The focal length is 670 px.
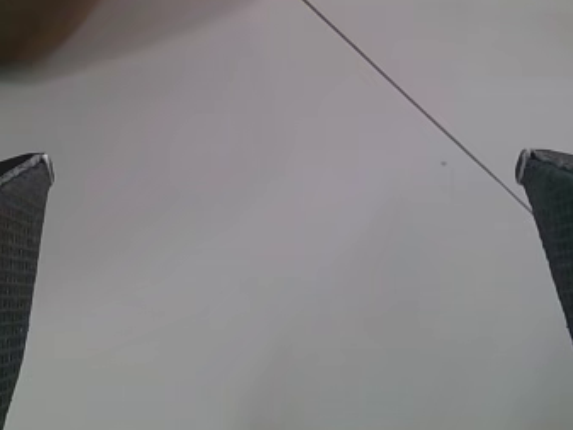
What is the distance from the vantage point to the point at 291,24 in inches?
10.91

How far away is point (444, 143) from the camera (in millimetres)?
270

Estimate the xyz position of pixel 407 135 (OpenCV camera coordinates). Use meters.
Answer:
(0.046, -0.031, 0.267)

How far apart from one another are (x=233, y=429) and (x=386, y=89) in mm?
147

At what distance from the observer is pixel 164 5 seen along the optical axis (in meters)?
0.261

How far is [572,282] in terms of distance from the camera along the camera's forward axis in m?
0.097

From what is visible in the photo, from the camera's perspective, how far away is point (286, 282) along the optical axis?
21.8 cm

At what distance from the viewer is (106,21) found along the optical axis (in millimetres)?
249

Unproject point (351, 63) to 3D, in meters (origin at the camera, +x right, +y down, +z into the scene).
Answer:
(0.026, -0.062, 0.277)

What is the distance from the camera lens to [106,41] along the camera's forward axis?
24.5cm

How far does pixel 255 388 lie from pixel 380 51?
5.98 inches

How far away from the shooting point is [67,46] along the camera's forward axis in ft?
0.781

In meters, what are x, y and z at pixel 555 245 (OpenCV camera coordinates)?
(0.037, 0.004, 0.102)

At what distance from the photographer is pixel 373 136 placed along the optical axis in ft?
0.860

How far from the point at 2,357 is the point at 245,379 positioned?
13.0 centimetres

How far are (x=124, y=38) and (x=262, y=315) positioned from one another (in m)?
0.118
